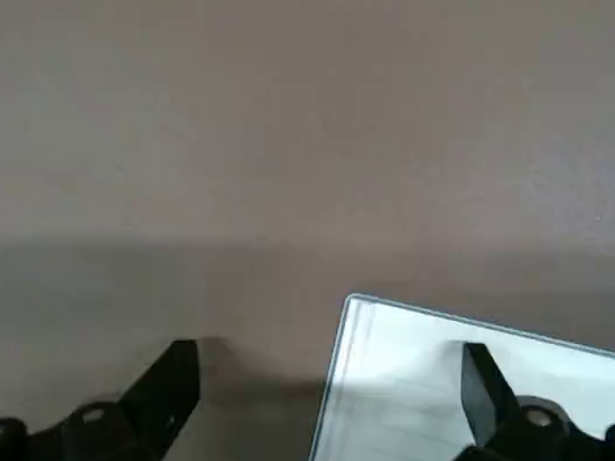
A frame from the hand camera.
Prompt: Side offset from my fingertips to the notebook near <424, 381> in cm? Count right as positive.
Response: +3

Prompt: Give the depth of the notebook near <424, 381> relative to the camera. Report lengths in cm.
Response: 14

